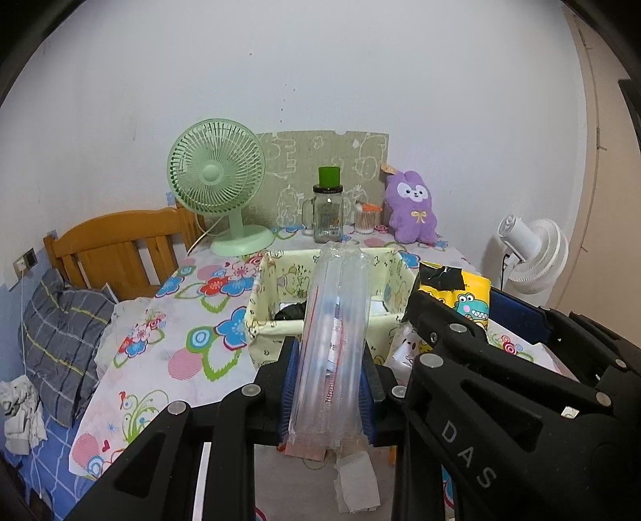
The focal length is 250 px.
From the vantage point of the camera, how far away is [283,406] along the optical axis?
0.072m

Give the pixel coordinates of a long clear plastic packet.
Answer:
[335,333]

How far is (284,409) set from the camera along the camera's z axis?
0.073 m

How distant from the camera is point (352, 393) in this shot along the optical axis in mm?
88

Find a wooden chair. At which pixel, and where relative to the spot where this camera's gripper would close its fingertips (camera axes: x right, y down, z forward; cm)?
[116,249], offset (-75.8, -14.9, 53.6)

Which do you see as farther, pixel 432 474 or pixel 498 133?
pixel 498 133

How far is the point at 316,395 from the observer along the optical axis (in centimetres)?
8.7

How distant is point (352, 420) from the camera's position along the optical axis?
0.276ft

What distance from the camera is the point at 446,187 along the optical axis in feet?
2.240

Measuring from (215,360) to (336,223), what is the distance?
0.413 m

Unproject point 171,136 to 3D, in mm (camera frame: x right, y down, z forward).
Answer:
(-448, -425, 536)

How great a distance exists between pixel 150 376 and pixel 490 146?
105.8 cm

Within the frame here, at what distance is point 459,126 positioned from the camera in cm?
57.4

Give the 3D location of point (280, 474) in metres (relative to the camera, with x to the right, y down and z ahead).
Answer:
(-0.040, 0.184, 0.177)

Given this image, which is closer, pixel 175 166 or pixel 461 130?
pixel 175 166

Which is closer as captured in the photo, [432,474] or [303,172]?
[432,474]

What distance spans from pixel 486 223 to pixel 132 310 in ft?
3.901

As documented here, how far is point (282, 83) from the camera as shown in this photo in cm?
50.2

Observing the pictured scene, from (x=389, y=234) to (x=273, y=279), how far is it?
1.400 feet
